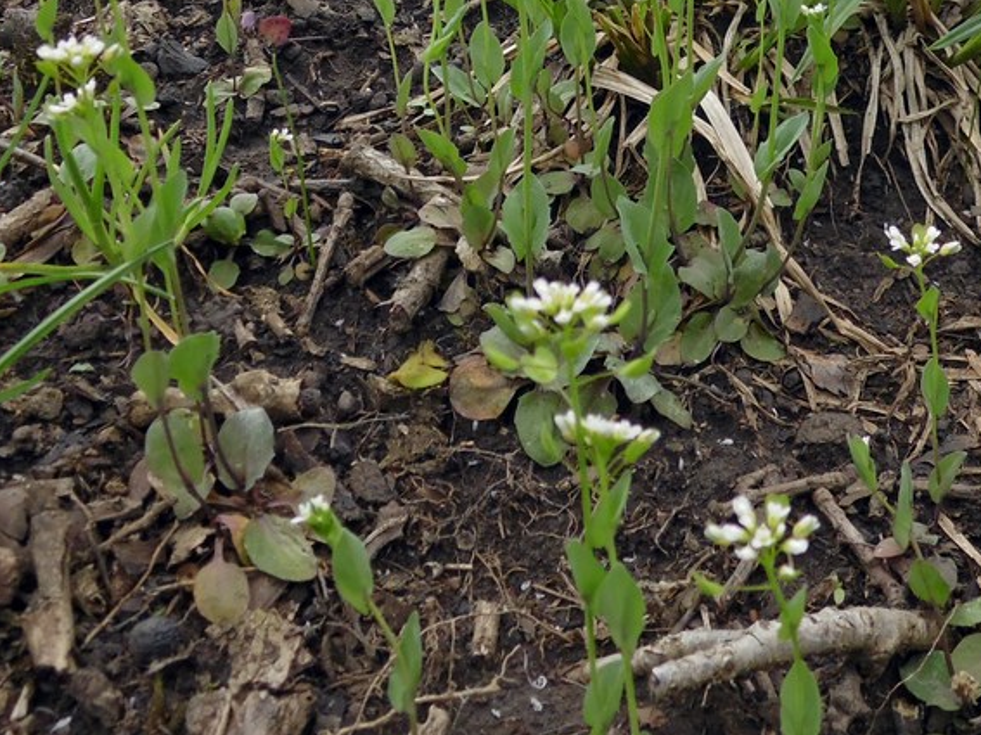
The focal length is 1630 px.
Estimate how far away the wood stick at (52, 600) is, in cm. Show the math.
Edges: (51, 506), (50, 671)
Real size ≈ 3.6 cm
Size in the image = √((51 − 50)² + (671 − 506)²) = 165 px
Distance = focal length × real size ÷ size in the image = 1630 × 3.6 ÷ 165 = 35.6 cm
